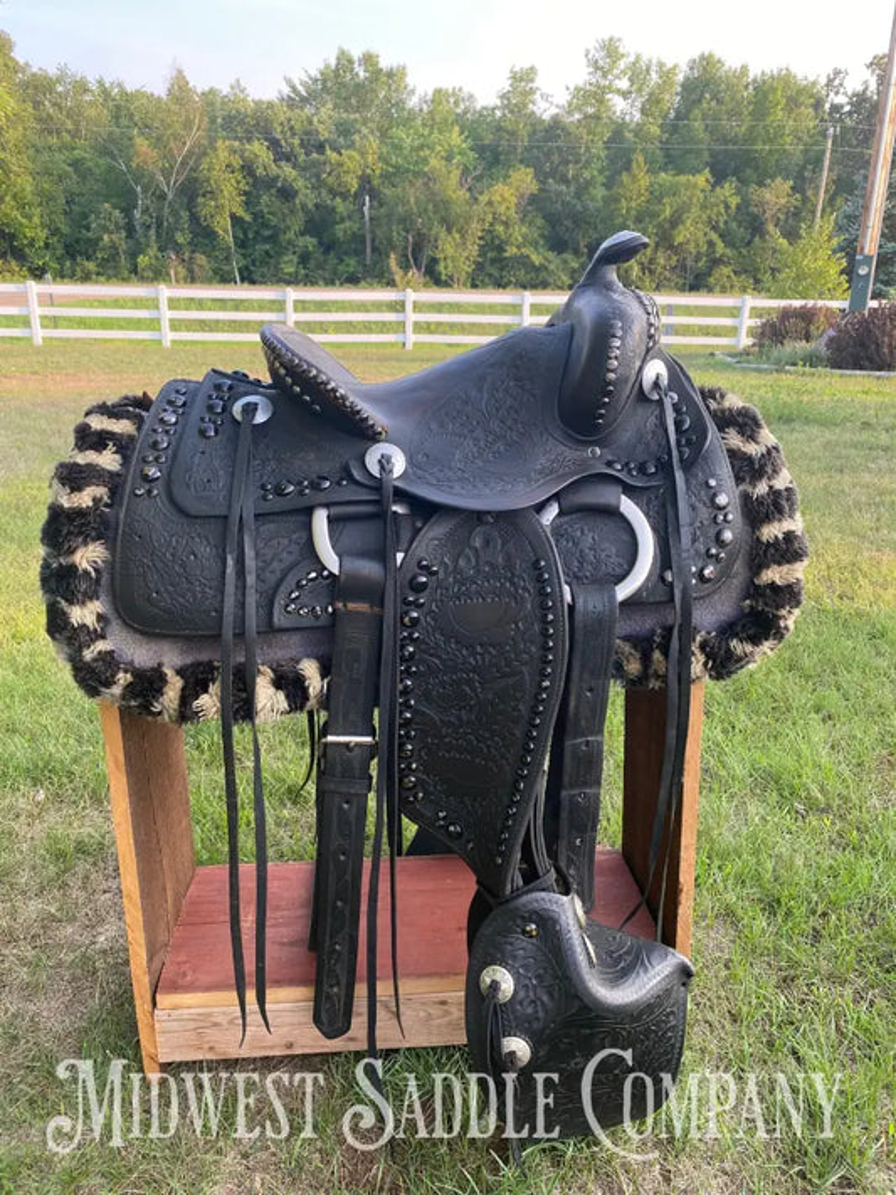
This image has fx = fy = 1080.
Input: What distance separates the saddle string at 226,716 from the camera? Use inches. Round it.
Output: 40 inches
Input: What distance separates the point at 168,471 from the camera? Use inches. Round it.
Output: 42 inches
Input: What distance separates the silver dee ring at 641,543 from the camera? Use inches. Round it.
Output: 43 inches
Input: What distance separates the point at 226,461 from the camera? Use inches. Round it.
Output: 42 inches
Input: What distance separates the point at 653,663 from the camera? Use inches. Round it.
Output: 44 inches
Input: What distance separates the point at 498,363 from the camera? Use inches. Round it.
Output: 44 inches
